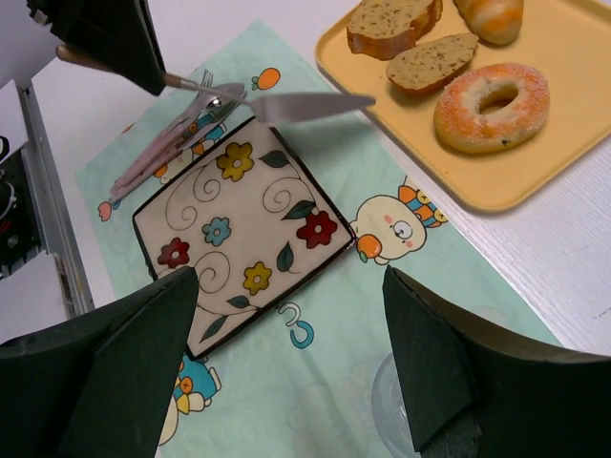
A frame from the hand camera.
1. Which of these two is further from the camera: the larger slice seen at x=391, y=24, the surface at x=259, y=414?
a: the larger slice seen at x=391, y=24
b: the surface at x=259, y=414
a: the larger slice seen at x=391, y=24
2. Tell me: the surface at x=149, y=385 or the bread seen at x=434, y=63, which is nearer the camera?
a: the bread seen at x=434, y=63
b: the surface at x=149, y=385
b: the surface at x=149, y=385
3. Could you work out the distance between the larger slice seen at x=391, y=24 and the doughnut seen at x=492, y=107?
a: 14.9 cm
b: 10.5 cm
a: 14.9 cm
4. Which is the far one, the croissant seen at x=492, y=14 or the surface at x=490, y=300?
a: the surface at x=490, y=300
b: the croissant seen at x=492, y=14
b: the croissant seen at x=492, y=14
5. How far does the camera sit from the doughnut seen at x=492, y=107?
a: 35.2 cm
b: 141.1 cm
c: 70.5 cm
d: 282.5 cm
a: 35.2 cm
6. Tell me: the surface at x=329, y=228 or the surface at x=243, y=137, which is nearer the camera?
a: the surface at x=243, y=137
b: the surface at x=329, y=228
b: the surface at x=329, y=228
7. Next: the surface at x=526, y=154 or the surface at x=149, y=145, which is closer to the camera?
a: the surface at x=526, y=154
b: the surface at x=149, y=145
a: the surface at x=526, y=154
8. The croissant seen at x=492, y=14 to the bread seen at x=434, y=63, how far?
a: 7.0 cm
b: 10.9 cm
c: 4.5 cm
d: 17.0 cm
a: 7.0 cm
